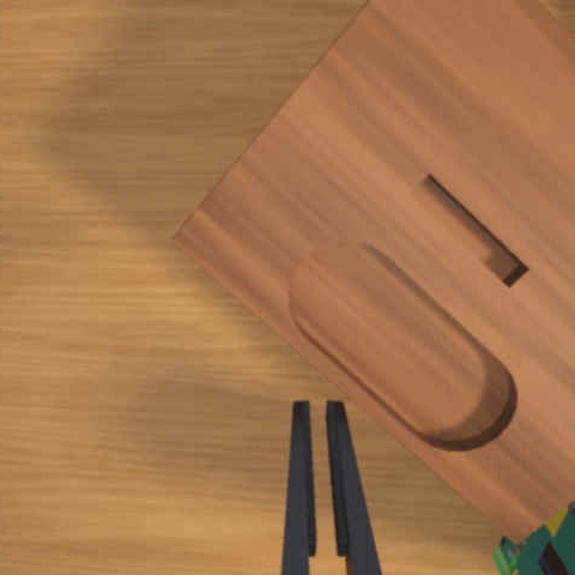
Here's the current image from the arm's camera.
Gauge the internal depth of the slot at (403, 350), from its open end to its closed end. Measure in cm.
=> 0.7
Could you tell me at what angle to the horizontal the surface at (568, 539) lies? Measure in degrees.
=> 90
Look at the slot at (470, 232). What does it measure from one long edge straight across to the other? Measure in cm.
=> 0.8
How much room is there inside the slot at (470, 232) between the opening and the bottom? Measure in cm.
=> 0.8
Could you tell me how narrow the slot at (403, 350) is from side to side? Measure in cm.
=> 3.8
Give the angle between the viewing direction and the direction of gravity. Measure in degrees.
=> 13
